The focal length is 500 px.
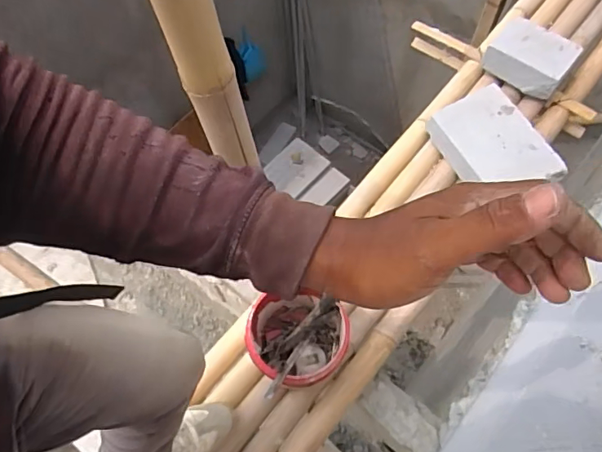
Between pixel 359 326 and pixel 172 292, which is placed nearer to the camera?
pixel 359 326

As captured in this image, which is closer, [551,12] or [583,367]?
[583,367]

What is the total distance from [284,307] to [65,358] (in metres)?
0.607

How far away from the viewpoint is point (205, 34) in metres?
0.513

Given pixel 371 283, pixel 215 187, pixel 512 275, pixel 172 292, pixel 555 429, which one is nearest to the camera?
pixel 371 283

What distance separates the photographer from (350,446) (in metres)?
1.558

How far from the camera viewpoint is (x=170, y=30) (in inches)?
20.01

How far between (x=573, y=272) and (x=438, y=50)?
132.2cm

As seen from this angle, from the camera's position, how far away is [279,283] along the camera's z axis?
0.966ft

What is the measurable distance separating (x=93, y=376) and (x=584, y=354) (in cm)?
56.4

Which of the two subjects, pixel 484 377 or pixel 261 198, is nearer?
pixel 261 198

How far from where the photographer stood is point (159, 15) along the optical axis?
494 mm

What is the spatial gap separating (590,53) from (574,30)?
0.162 metres

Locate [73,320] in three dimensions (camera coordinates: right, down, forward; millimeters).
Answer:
(-257, 106, 568)

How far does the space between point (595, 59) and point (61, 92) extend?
4.782 feet

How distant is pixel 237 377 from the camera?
108.7cm

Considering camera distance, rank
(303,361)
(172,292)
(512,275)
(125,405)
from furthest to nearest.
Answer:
(172,292)
(303,361)
(125,405)
(512,275)

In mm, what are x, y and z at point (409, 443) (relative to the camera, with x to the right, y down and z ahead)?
(236, 475, 1098)

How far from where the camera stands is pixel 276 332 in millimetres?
1094

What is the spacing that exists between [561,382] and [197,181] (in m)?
0.517

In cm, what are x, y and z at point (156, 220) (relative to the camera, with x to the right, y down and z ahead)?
(-8.5, -0.3, 29.4)

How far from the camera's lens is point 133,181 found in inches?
11.48

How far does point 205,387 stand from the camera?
1.082m
